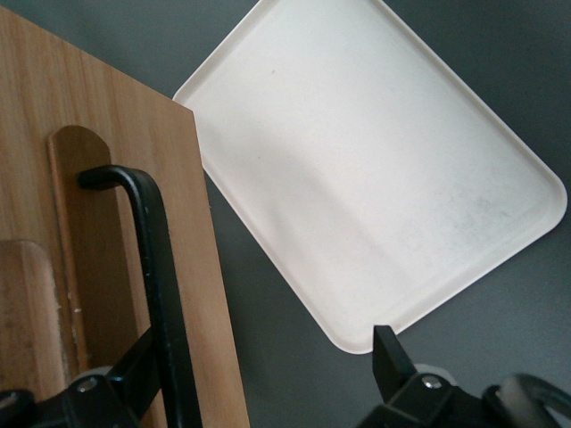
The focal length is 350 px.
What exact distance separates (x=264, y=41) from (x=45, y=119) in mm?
315

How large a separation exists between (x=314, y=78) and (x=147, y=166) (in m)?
0.250

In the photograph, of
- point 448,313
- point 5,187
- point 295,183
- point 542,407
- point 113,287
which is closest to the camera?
point 542,407

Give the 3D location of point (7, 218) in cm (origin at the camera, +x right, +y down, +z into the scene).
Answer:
(-10.0, 0.1, 12.1)

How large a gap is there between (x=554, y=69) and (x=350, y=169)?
20.6 centimetres

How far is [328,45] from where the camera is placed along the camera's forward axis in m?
0.378

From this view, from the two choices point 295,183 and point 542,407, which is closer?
point 542,407

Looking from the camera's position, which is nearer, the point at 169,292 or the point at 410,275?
the point at 169,292

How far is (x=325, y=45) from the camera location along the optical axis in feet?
1.243

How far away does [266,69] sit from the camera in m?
0.401

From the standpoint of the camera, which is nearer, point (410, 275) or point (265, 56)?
point (410, 275)

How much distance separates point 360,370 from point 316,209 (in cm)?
18.3

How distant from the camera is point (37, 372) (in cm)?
12.2

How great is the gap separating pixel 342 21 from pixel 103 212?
0.335 meters

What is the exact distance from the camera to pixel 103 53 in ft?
1.557

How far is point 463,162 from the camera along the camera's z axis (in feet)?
1.108

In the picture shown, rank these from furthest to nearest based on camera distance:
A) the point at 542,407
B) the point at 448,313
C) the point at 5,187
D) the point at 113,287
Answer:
the point at 448,313 → the point at 113,287 → the point at 5,187 → the point at 542,407

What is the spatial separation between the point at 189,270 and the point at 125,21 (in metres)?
0.424

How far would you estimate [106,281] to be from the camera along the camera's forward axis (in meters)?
0.145

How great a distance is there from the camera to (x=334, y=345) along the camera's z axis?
383 millimetres

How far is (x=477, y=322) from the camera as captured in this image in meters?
0.337

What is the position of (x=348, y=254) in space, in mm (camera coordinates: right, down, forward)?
(64, 44, 374)

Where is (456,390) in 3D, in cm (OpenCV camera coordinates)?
(4.6, 4.9, 9.5)
